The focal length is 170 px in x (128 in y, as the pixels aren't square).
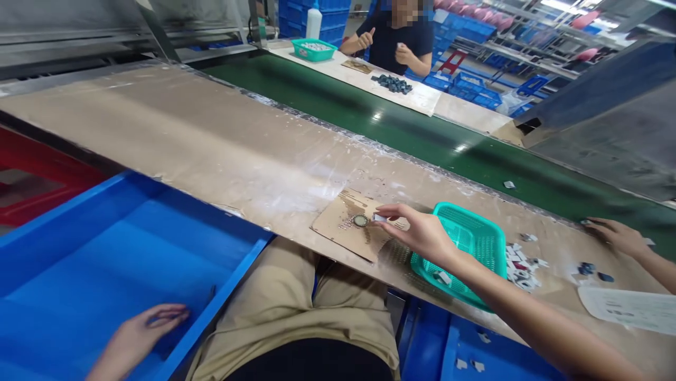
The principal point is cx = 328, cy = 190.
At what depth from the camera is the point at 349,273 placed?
43.0cm

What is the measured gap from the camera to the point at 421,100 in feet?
2.485

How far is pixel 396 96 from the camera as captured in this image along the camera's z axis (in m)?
0.731

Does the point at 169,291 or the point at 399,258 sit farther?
the point at 169,291

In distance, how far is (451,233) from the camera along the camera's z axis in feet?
1.253

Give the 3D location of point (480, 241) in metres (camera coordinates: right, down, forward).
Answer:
(0.331, 0.148, 0.366)

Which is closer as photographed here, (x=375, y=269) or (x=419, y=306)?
(x=375, y=269)

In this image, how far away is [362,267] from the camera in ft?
0.980

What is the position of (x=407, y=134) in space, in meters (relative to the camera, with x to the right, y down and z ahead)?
(0.271, -0.252, 0.577)

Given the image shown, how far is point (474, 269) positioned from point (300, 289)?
12.57 inches

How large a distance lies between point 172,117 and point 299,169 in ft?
1.176

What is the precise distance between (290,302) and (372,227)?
0.255 metres

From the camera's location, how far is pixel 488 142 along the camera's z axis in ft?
2.257

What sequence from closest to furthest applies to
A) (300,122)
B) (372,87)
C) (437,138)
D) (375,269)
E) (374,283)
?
(375,269) < (374,283) < (300,122) < (437,138) < (372,87)

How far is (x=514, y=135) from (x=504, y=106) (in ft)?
9.686

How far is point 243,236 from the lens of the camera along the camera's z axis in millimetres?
460

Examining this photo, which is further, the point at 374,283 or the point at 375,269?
the point at 374,283

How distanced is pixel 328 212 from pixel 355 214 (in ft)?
0.185

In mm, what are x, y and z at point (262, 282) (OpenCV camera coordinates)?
(-137, 250, 345)

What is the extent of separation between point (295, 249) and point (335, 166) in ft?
0.906

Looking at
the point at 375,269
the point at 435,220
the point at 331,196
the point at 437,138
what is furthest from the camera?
the point at 437,138

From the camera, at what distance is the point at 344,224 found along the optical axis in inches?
13.10

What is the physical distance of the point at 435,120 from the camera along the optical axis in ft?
2.261
